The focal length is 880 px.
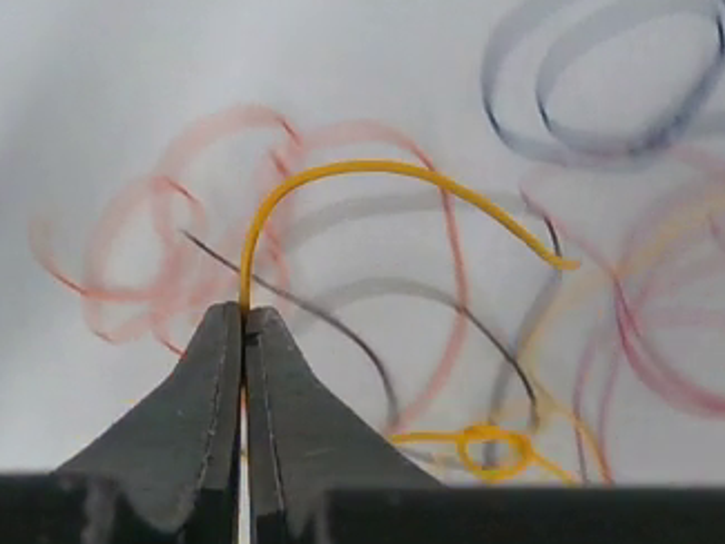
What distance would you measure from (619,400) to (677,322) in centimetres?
4.1

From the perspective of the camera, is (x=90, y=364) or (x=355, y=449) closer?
(x=355, y=449)

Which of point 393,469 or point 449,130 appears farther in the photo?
point 449,130

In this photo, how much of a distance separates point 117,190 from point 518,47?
0.715 ft

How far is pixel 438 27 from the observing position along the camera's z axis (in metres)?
0.431

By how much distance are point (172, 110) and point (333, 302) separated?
138 mm

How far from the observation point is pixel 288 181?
1.425ft

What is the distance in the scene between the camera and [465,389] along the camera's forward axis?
402 mm

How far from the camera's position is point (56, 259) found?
1.506 ft

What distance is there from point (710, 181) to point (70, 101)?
32.8 cm

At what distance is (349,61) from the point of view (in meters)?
0.439

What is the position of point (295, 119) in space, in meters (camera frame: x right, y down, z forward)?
(-0.035, -0.078, 0.441)

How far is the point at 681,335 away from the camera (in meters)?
0.386

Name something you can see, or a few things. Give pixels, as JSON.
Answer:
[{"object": "orange-yellow cable", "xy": [387, 168]}]

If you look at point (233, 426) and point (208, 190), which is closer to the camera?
point (233, 426)

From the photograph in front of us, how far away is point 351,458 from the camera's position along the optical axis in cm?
8.4

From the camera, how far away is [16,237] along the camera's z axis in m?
0.467

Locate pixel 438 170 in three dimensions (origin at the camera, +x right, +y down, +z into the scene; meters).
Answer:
(0.035, -0.048, 0.420)
